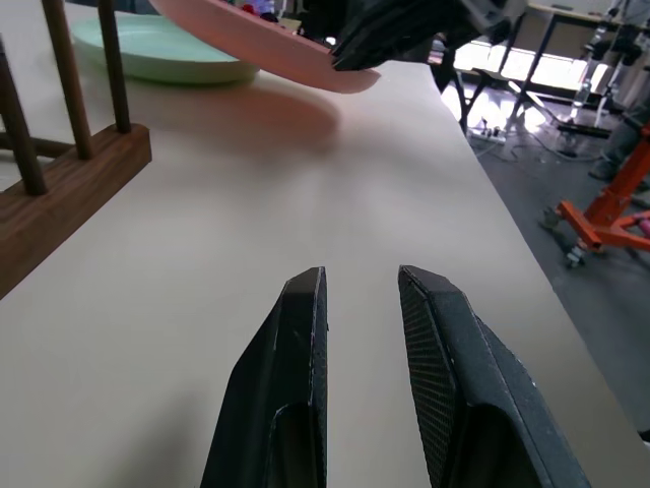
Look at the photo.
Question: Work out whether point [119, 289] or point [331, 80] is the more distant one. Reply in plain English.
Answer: Depth comparison of point [119, 289] and point [331, 80]: the farther is point [331, 80].

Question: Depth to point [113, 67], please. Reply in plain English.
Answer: Along the camera's viewing axis, point [113, 67] is 212 mm out.

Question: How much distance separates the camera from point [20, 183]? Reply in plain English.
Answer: The z-distance from the camera to point [20, 183] is 173 mm.

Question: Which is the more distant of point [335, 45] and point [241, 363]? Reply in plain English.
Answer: Between point [241, 363] and point [335, 45], the one that lies farther from the camera is point [335, 45].

